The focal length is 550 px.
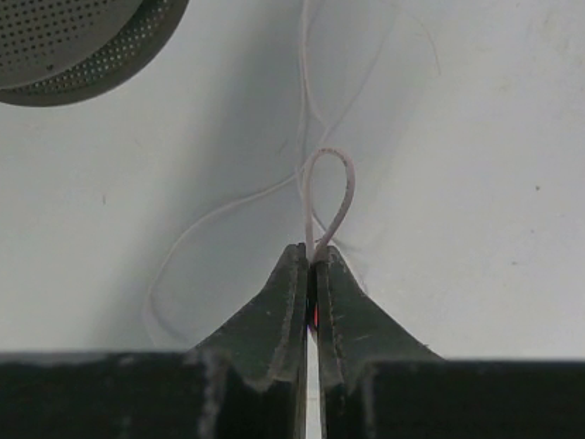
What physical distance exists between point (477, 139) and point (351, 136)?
83 millimetres

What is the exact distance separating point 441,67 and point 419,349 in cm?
30.9

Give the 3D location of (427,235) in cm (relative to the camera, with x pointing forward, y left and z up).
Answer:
(36.1, -8.8, -0.9)

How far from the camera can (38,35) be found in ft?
0.986

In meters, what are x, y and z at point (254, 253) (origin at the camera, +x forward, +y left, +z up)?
(0.364, 0.025, -0.021)

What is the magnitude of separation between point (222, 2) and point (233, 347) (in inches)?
12.64

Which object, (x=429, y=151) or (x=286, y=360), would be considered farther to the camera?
(x=429, y=151)

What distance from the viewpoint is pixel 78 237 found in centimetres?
36.7

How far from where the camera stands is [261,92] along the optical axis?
1.178 feet

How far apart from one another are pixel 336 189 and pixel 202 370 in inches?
12.93

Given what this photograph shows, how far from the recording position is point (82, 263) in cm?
36.8

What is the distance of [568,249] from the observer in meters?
0.358

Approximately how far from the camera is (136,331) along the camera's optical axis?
0.369 m

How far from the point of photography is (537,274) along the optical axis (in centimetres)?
36.0

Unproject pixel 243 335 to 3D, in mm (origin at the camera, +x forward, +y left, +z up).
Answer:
(87, 8, -18)

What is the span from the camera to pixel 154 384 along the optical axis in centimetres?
3.5

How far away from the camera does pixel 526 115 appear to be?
0.355 metres

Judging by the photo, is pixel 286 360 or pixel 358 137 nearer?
pixel 286 360

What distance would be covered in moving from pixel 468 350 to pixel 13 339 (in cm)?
29.8

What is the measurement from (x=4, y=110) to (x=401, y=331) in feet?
1.167

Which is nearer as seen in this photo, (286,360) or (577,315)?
(286,360)
